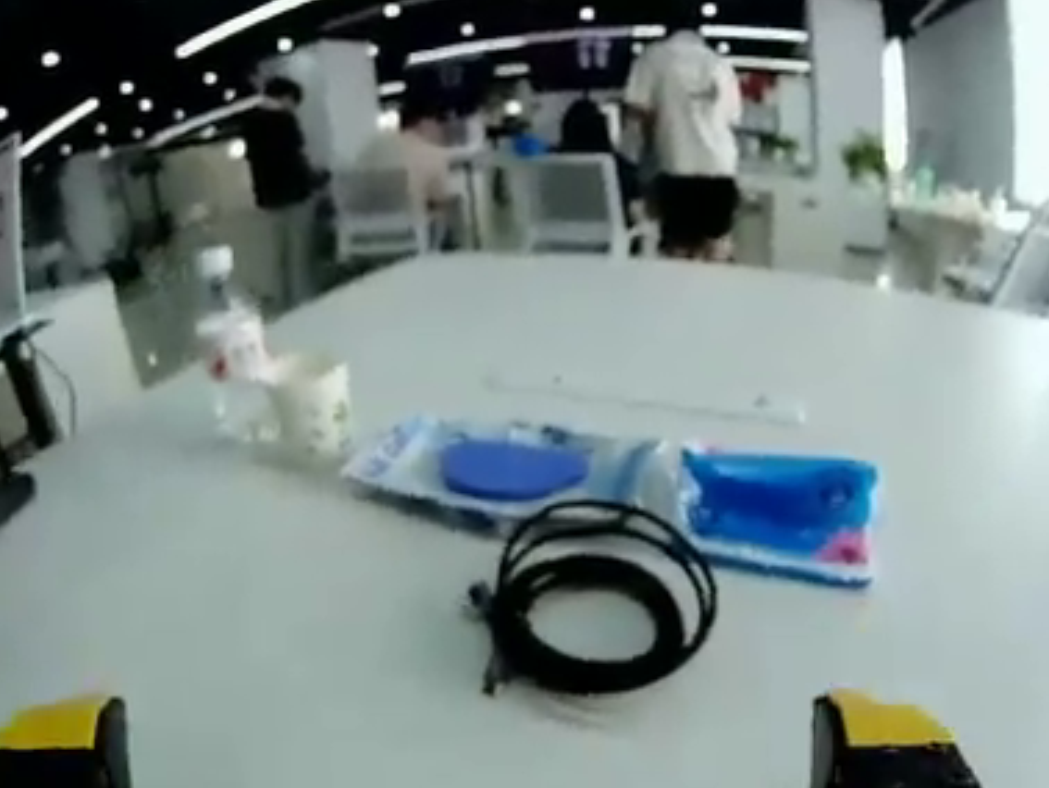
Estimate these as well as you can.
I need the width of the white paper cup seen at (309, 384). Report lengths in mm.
58 mm
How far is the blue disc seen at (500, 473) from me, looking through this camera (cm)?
40.5 cm
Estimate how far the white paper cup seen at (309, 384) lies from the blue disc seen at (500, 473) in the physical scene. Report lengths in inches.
6.0 in
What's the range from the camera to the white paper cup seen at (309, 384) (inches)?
16.5 in
